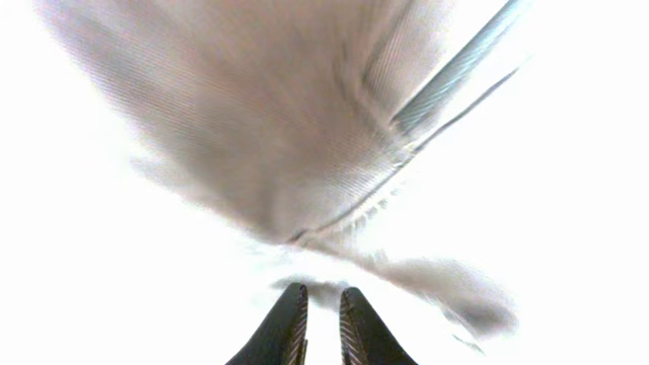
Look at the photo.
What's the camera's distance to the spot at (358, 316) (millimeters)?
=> Looks like 73 millimeters.
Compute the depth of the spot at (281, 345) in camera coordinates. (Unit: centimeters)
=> The camera is 6.1 centimeters from the spot at (281, 345).
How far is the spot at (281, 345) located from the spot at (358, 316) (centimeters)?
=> Approximately 2.0 centimeters.
